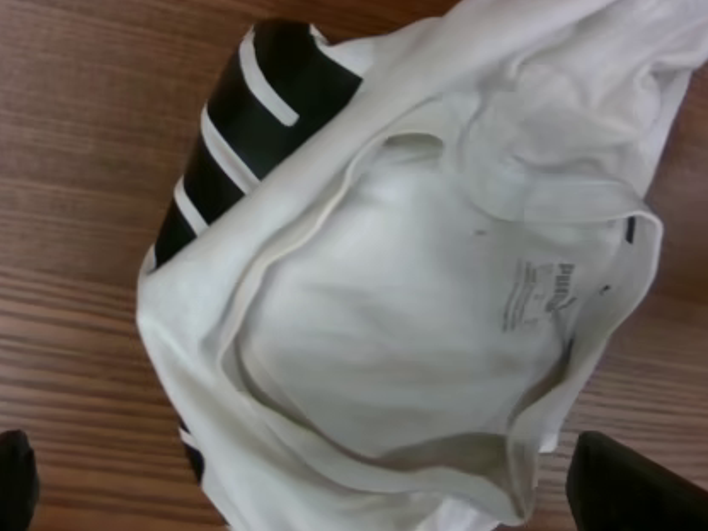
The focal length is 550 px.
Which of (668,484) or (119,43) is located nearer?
(668,484)

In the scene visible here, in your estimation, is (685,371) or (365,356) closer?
(365,356)

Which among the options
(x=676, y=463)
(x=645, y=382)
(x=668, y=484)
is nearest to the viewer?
(x=668, y=484)

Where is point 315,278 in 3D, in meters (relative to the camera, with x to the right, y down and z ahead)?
(-0.014, 0.004, 0.192)

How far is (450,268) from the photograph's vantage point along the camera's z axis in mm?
201

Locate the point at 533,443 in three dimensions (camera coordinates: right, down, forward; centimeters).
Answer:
(7.3, 7.3, 23.3)

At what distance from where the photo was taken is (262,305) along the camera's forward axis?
192 mm

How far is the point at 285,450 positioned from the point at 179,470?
0.283 ft

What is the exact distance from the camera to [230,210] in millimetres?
181

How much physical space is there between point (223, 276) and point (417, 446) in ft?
0.35

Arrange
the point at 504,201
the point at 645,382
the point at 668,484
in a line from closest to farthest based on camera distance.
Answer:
the point at 668,484
the point at 504,201
the point at 645,382

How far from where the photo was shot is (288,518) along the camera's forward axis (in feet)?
0.70

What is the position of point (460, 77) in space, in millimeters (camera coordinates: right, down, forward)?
(31, -56, 167)

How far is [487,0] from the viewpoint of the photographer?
171 millimetres

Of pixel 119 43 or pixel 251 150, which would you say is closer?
pixel 251 150

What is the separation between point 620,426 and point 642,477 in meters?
0.28

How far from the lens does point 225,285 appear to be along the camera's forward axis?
183 millimetres

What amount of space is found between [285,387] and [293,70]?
0.363 feet

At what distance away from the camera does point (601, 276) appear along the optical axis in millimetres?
216

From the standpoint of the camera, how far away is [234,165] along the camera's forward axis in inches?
7.04

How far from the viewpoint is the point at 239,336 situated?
19.3 centimetres

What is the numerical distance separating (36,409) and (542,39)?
9.73 inches

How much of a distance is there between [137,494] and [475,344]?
178 mm
